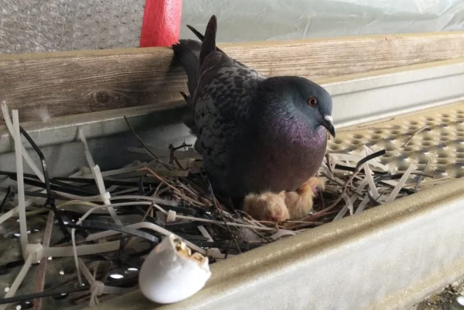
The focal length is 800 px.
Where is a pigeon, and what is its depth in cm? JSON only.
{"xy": [254, 125], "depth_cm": 55.0}
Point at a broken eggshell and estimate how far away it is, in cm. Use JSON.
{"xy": [172, 272], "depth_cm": 39.1}
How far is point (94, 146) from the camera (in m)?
0.606
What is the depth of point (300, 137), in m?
0.549
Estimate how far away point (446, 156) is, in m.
0.705
